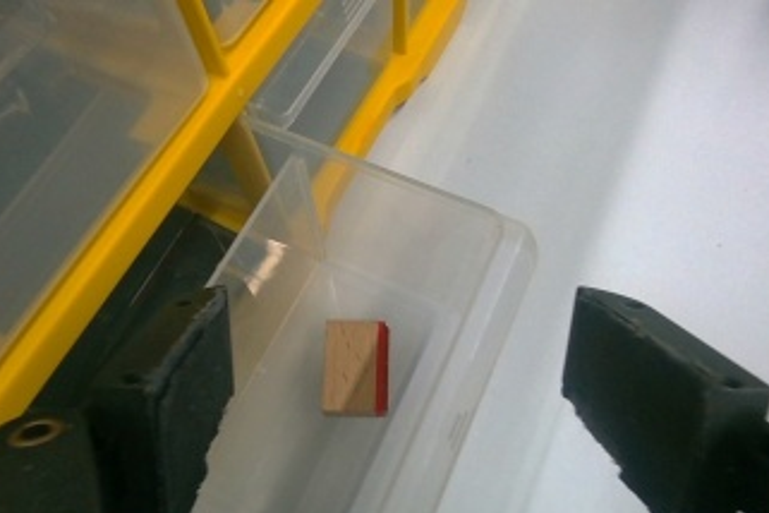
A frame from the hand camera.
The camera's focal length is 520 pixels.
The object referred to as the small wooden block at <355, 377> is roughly 0.03 metres long.
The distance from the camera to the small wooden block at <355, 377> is 0.20 metres.
